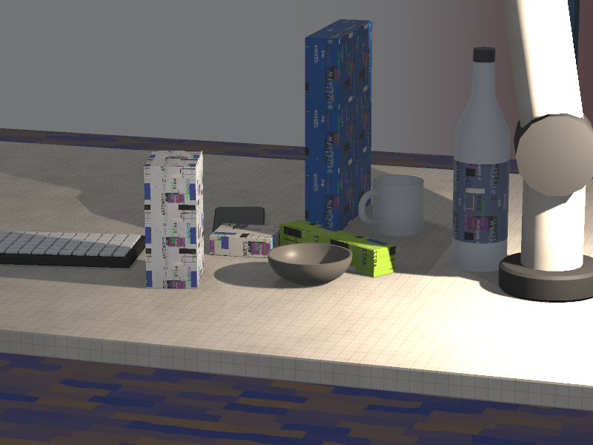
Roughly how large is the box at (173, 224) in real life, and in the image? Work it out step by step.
Physical size ≈ 18.6 cm
Opposite edges: (173, 150), (174, 287)
Size in pixels = √((174 − 173)² + (287 − 150)²) = 137 px
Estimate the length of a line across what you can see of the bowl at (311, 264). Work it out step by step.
Physical size ≈ 10.5 cm
Opposite edges: (270, 264), (349, 264)
Size in pixels = 349 − 270 = 79 px
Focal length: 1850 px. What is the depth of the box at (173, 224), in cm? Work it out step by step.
Depth = focal length × physical size ÷ size in pixels = 1850 × 18.6 ÷ 137 = 251.2 cm
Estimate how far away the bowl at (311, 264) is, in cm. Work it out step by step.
Depth = focal length × physical size ÷ size in pixels = 1850 × 10.5 ÷ 79 = 245.9 cm
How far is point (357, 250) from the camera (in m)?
2.506
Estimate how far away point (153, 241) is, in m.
2.424
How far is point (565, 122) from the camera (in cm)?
232.6
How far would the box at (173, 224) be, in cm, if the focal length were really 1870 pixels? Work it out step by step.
Depth = focal length × physical size ÷ size in pixels = 1870 × 18.6 ÷ 137 = 253.9 cm
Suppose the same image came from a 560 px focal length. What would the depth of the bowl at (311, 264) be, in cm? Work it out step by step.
Depth = focal length × physical size ÷ size in pixels = 560 × 10.5 ÷ 79 = 74.4 cm
